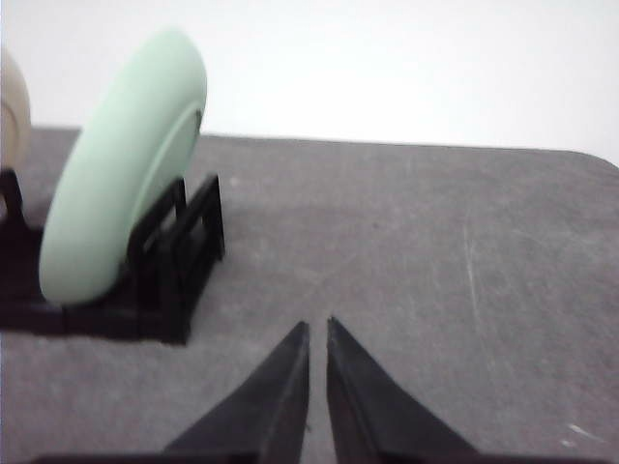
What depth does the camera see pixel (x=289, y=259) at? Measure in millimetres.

Roughly 400 mm.

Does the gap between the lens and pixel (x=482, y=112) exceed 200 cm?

No.

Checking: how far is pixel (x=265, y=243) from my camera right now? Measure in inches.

Roughly 16.7 in.

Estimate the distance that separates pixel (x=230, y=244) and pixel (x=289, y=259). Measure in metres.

Roughly 0.063 m.

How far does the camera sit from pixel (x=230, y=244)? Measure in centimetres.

Roughly 42.0 cm.

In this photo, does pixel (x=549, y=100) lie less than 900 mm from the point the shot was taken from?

Yes.

